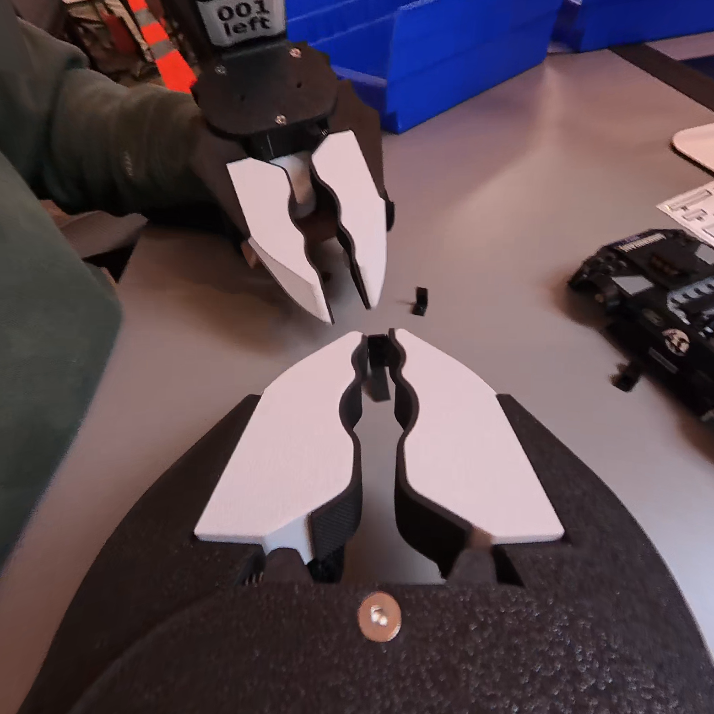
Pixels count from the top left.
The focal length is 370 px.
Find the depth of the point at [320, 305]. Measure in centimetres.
18.2 cm.
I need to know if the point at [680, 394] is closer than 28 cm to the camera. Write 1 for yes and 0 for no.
1
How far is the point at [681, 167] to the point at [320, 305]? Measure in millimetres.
340 mm.
